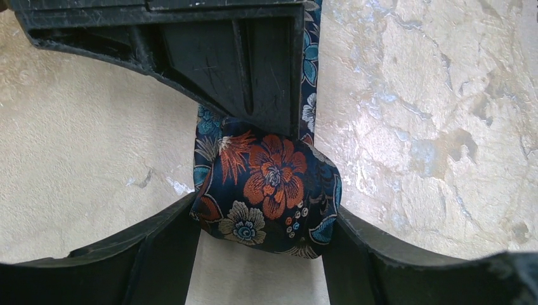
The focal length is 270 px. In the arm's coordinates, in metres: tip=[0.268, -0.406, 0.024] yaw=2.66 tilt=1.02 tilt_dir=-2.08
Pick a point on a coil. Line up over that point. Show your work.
Coil: pixel (269, 187)
Spot straight below the gripper: (258, 198)
Error right in the picture ≈ 0.003 m
Error up in the picture ≈ 0.003 m
Picture right, in the arm's axes = (cos(yaw), sin(yaw)) = (cos(2.66), sin(2.66)) = (-0.886, 0.463)
Picture up, in the arm's axes = (-sin(yaw), cos(yaw)) = (-0.463, -0.886)
Move = error right × picture right + error up × picture up = 0.003 × (-0.886, 0.463) + 0.003 × (-0.463, -0.886) = (-0.004, -0.001) m
Goal = tip + move = (0.268, -0.406) + (-0.004, -0.001) = (0.264, -0.407) m
Distance to move = √((-0.004)² + (-0.001)²) = 0.004 m
Lined up before the move (within 0.02 m)? 0.004 < 0.02, so yes
